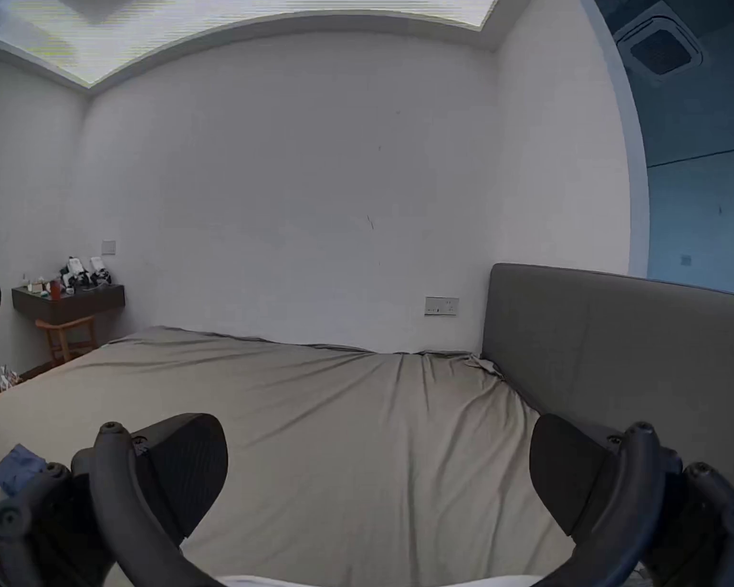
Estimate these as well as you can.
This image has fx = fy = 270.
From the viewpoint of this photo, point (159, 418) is sixty-one centimetres away.
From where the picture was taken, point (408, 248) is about one hundred thirty-three centimetres away.
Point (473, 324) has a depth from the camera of one hundred thirty-nine centimetres.
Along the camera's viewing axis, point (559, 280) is seventy-five centimetres out.
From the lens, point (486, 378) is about one hundred nine centimetres away.
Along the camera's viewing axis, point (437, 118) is one hundred twenty-two centimetres out.
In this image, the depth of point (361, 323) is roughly one hundred thirty-nine centimetres.
